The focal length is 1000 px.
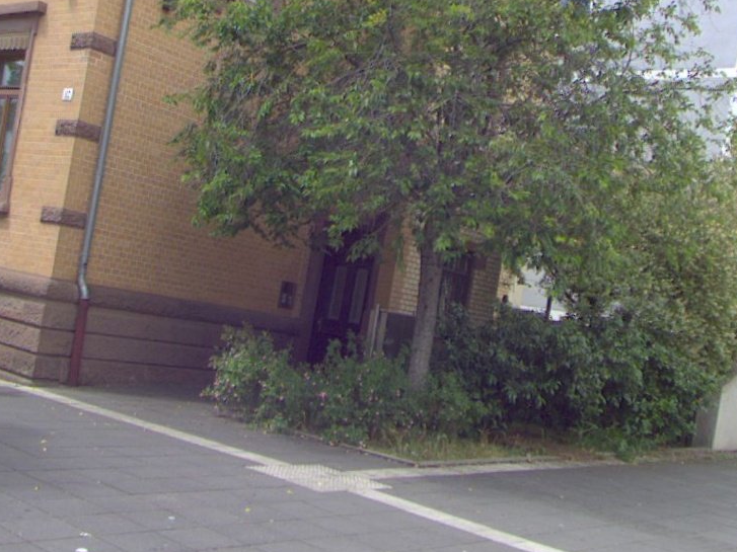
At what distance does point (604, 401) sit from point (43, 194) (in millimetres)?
7572

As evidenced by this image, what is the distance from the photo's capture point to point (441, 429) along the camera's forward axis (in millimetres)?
11601

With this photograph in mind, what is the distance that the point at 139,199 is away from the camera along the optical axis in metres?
13.1

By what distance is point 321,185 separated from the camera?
9.02m

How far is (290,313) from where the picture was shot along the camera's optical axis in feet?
51.5

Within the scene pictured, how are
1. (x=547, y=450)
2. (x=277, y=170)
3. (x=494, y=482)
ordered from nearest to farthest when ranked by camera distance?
(x=494, y=482)
(x=277, y=170)
(x=547, y=450)

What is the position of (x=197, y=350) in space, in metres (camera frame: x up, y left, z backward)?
(-1.03, 2.45, -14.07)

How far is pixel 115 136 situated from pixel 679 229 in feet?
23.2

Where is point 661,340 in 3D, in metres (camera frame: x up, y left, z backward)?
(-0.85, -3.96, -13.91)

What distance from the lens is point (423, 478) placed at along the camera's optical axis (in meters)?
8.96

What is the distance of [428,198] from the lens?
9598mm

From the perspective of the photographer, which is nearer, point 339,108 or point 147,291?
point 339,108

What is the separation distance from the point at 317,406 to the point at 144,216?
153 inches

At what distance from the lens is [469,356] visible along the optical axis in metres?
11.9

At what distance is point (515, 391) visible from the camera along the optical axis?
11550mm

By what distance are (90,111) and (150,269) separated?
7.29 feet

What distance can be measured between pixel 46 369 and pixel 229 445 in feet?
12.3

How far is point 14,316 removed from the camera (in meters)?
12.4

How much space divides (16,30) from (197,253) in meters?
3.77

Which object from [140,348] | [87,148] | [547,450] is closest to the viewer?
[547,450]

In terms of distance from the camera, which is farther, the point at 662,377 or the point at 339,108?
the point at 662,377

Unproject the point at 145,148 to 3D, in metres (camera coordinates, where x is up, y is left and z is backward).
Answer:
(1.62, 2.96, -13.08)

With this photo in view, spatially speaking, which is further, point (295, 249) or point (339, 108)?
point (295, 249)
